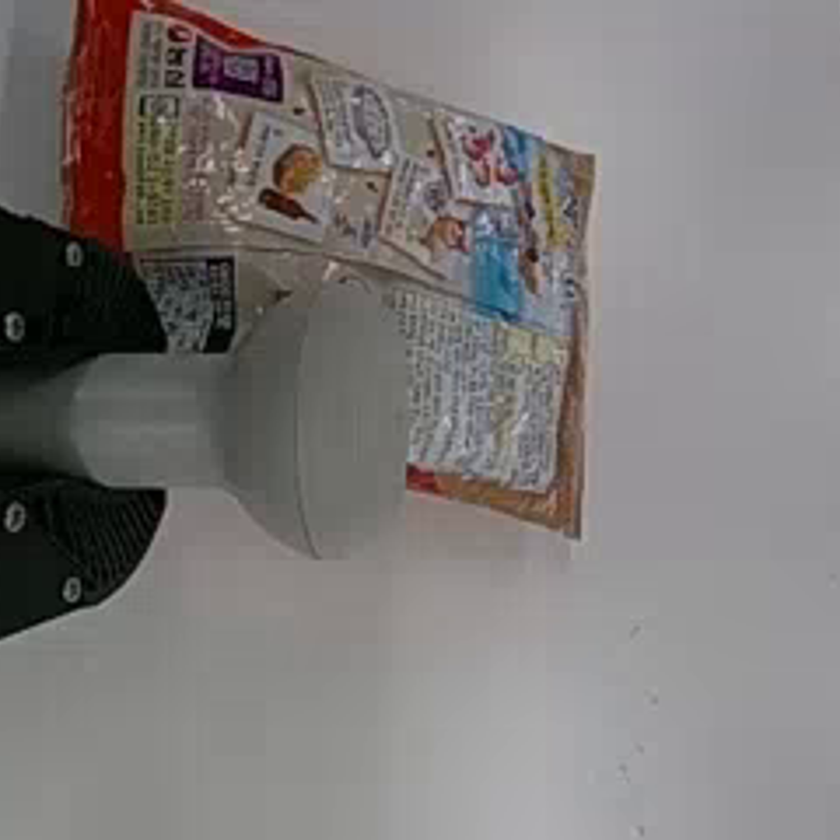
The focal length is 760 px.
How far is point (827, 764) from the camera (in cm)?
40.6
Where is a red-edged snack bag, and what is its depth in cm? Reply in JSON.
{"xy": [274, 176], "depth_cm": 25.1}
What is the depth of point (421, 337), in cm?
27.2
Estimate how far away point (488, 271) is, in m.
0.29
